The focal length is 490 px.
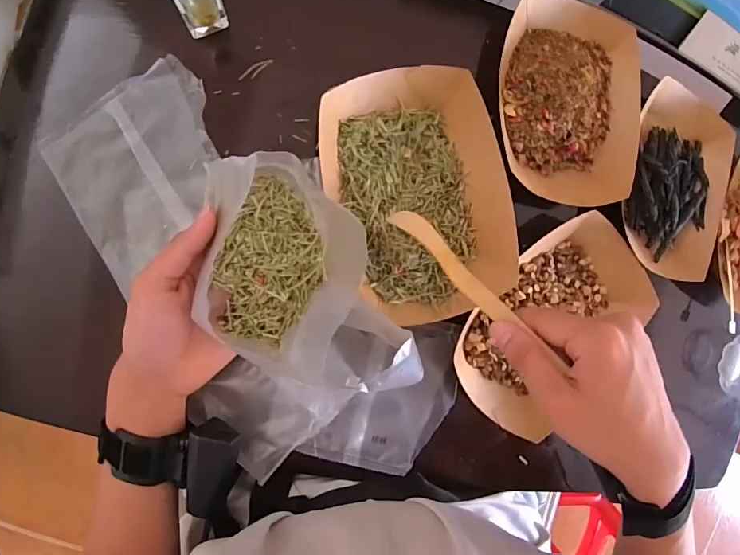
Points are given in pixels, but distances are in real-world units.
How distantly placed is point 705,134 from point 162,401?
1.681 feet

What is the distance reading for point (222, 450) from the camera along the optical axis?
1.000ft

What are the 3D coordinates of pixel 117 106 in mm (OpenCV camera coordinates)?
(-180, -126, 303)

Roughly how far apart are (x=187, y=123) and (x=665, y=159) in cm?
38.3

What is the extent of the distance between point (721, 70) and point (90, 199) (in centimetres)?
57.9

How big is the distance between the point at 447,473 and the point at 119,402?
26.4 cm

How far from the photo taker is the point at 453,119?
342 millimetres

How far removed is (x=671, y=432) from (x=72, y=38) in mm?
2229

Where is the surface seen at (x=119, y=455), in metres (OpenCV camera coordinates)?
(-0.171, 0.115, 0.283)

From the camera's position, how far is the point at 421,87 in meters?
0.328

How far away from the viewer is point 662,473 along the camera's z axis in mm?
224

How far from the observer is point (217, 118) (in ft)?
1.061

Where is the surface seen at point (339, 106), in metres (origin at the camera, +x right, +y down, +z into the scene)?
(-0.021, -0.116, 0.318)

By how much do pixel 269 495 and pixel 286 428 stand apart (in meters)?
0.073

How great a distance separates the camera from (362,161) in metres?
0.330

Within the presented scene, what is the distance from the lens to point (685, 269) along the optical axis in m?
0.361

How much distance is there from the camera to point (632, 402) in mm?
226

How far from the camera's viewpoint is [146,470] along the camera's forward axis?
0.287m
